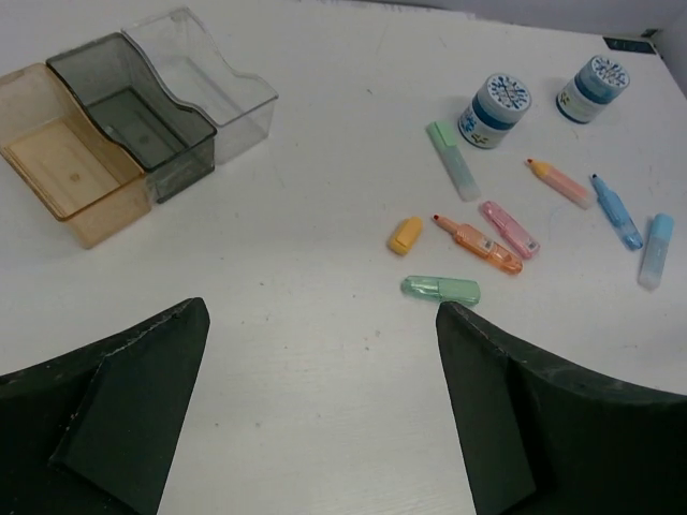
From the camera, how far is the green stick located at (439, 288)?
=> 44.8 centimeters
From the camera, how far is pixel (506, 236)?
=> 50.4 centimeters
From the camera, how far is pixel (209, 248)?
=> 42.4 centimeters
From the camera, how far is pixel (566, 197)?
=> 55.9 centimeters
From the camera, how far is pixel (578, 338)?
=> 47.4 centimeters
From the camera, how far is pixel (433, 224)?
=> 49.4 centimeters
